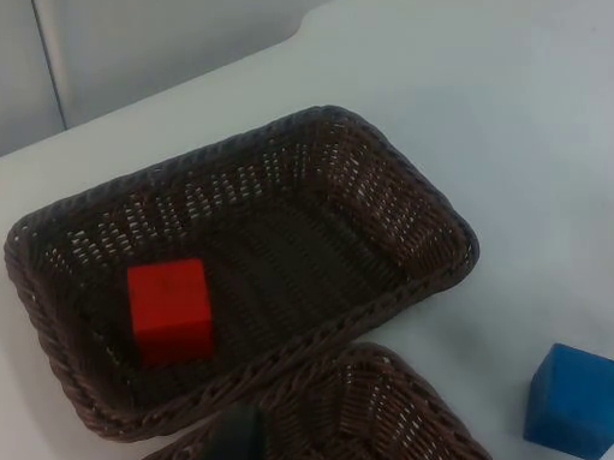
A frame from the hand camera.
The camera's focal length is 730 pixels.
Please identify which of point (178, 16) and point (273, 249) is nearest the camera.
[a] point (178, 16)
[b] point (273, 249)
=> b
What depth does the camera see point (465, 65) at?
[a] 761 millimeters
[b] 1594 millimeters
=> a
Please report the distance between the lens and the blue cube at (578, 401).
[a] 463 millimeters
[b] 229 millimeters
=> a
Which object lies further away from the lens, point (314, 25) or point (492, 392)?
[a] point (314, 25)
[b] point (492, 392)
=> a
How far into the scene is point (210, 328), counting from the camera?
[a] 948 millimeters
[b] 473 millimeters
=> b
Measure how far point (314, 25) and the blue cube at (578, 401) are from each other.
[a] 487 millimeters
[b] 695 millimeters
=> a
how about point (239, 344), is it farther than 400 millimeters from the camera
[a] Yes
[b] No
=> a
